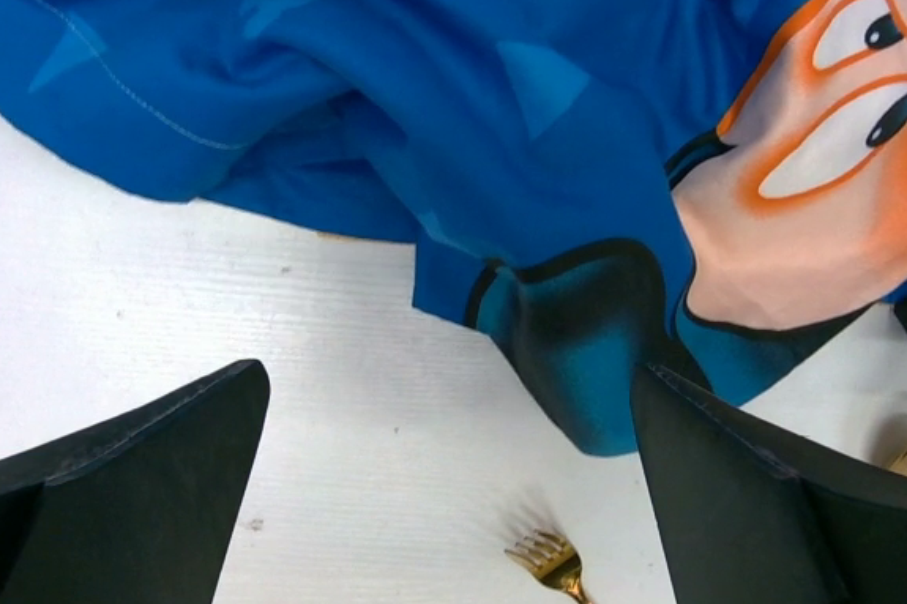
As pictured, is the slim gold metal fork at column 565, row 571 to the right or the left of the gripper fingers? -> Right.
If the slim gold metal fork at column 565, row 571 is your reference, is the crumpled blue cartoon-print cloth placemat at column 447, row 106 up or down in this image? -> Up.
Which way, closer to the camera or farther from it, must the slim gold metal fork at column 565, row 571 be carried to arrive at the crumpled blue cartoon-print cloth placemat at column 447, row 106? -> Closer.
